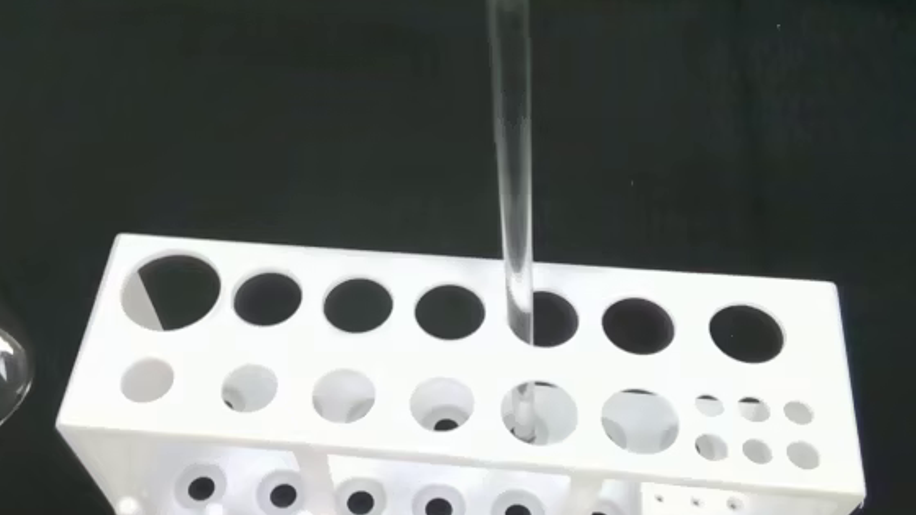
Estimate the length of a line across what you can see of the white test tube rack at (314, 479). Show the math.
Real size ≈ 22.4 cm
Edge pixels: (62, 433), (863, 488)
Size in pixels = √((863 − 62)² + (488 − 433)²) = 803 px
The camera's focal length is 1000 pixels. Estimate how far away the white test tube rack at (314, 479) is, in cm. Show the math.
Distance from the camera = focal length × real size / size in pixels = 1000 × 22.4 / 803 = 27.9 cm
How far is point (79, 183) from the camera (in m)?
0.449
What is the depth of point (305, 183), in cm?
44.6
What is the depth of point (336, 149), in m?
0.457
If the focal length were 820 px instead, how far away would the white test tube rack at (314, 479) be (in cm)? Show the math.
Distance from the camera = focal length × real size / size in pixels = 820 × 22.4 / 803 = 22.9 cm
